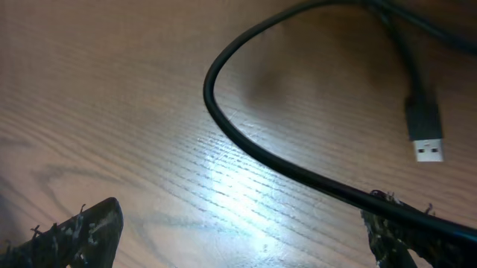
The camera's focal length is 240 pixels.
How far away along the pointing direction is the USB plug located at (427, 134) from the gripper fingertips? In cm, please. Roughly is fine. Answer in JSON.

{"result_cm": 6}

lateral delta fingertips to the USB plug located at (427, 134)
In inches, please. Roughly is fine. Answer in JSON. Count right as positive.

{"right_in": 4}

